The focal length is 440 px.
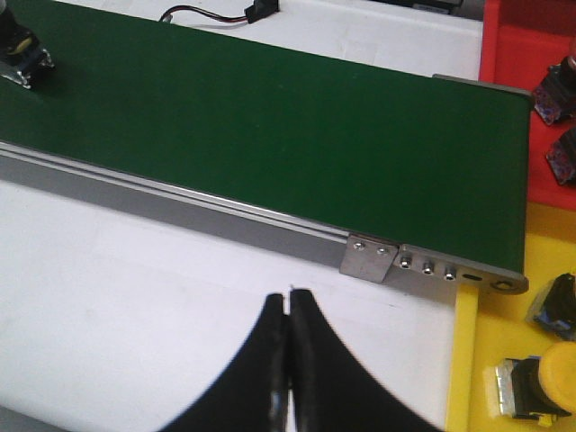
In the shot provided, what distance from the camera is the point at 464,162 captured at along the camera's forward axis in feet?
1.041

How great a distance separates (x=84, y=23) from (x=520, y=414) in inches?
17.37

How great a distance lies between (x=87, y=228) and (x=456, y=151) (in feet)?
0.979

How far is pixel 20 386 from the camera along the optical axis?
0.311 m

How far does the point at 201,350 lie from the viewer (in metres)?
0.322

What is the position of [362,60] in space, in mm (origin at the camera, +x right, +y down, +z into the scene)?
(80, -149, 459)

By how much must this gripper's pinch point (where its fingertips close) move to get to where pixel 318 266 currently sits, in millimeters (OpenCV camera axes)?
(24, 17, 237)

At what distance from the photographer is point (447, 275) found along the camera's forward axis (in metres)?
0.288

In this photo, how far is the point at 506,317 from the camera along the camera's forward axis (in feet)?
1.090

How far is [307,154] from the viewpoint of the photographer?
12.64 inches

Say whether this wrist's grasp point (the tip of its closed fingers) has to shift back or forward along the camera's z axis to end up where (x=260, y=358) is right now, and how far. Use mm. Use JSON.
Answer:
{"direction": "back", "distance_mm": 36}

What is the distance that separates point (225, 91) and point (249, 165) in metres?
0.072

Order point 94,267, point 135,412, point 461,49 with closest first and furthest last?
point 135,412, point 94,267, point 461,49

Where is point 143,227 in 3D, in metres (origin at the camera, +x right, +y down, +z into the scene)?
(-0.118, 0.018, 0.372)

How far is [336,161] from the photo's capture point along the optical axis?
318 mm

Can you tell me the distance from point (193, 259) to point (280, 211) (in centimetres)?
9.9

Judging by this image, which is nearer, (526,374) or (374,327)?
(526,374)

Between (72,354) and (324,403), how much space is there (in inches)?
12.21

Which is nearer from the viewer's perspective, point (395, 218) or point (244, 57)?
point (395, 218)

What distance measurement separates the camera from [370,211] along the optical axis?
0.299 meters

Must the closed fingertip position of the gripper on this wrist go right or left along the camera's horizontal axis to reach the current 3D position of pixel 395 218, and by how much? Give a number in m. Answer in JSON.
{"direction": "right", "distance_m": 0.071}

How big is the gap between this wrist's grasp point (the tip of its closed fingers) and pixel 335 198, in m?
0.194

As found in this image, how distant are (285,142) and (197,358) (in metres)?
0.168

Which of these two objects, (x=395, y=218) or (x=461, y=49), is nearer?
(x=395, y=218)

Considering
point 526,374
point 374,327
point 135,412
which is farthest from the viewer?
point 374,327

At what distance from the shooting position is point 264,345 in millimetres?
85

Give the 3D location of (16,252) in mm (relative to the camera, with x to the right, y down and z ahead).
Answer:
(-217, 38, 362)
